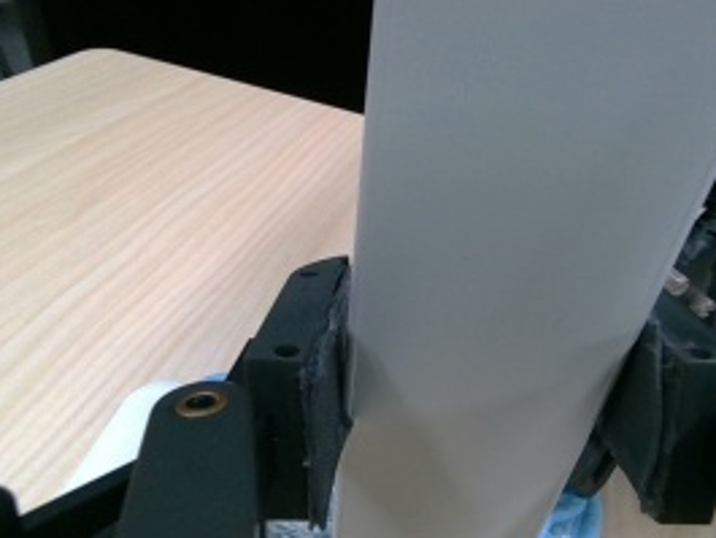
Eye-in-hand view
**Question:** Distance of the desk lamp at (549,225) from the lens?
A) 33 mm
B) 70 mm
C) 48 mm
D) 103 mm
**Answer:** B

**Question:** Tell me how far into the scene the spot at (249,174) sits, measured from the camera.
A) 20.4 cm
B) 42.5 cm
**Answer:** B

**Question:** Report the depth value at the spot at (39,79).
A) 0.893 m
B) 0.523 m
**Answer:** B

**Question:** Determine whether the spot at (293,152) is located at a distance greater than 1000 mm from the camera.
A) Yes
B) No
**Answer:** B

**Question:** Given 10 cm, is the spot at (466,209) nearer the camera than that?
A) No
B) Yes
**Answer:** B

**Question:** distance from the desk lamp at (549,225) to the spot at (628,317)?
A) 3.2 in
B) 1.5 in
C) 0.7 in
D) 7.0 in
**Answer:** C

